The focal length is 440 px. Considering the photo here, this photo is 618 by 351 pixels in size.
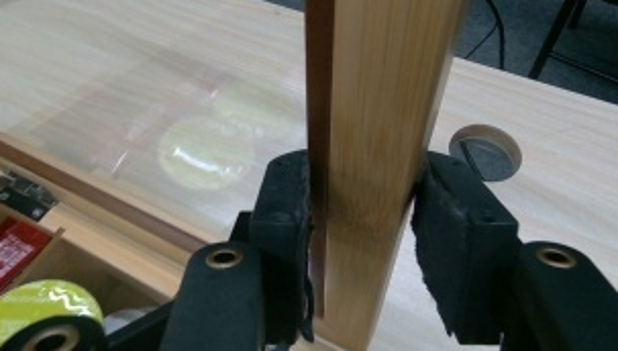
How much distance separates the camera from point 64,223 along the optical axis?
0.214m

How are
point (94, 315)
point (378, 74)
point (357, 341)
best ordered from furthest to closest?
point (94, 315) → point (357, 341) → point (378, 74)

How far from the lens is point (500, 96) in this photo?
1.104ft

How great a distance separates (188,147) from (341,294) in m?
0.223

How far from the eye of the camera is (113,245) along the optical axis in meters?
0.206

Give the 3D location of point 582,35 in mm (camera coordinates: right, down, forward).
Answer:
(801, -409, 1246)

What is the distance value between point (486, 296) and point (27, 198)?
22.6cm

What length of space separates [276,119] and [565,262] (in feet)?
0.927

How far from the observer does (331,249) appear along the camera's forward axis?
0.371ft

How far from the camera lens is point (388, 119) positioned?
75 millimetres

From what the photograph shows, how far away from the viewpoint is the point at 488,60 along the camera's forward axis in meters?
1.223

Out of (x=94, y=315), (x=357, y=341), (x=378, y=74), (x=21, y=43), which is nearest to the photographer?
(x=378, y=74)

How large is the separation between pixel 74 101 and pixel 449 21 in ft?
1.206

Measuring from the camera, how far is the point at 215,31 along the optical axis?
15.63 inches

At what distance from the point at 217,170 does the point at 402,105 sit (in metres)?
0.257

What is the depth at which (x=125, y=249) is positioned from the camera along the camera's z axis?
0.204 m

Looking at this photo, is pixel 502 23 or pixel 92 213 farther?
pixel 502 23

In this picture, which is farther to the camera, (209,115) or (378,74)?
(209,115)

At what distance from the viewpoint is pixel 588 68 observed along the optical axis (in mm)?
1166

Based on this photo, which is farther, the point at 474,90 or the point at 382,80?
the point at 474,90

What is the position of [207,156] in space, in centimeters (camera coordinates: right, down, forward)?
(-7.3, -1.4, 32.3)

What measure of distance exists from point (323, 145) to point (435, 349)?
0.651 ft

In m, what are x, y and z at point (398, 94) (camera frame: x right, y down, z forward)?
(0.015, -0.013, 0.071)
